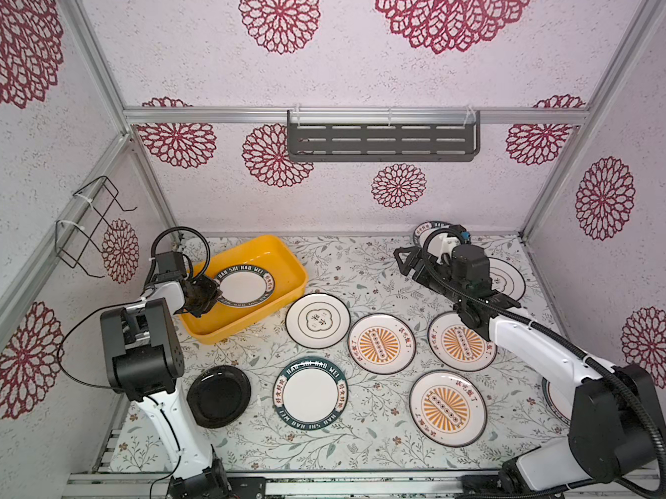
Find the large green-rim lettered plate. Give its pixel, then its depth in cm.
(310, 393), 88.9 cm
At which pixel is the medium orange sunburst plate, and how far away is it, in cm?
(382, 344), 97.7 cm
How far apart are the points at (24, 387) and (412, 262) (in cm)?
76.6
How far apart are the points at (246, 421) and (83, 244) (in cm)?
52.0
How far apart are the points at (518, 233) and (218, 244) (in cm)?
102.0
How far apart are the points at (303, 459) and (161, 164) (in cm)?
88.4
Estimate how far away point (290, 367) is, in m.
0.920
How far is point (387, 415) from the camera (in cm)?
86.4
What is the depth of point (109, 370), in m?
0.532
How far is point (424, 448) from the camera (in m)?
0.820
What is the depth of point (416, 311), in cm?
105.6
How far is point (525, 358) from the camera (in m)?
0.566
